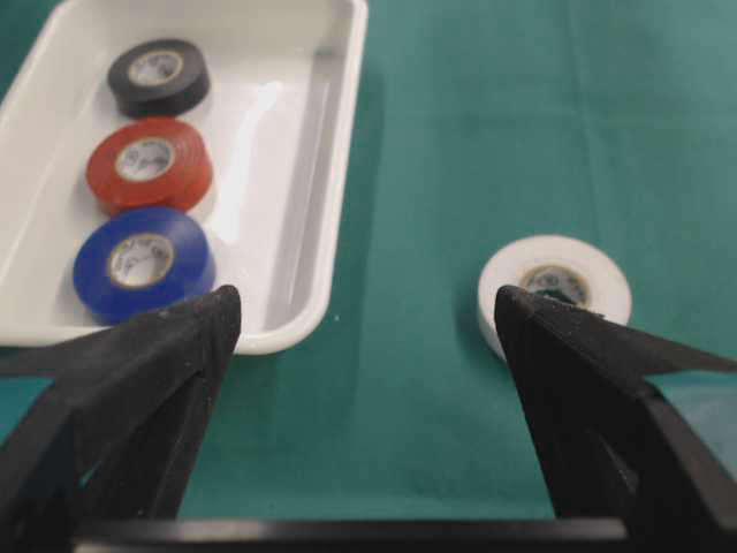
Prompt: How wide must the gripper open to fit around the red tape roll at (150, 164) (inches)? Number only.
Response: 2.9

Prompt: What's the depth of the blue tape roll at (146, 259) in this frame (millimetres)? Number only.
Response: 415

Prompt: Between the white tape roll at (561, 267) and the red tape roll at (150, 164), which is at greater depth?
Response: red tape roll

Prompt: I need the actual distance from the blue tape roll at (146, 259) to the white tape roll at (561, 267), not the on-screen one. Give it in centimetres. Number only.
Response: 22.7

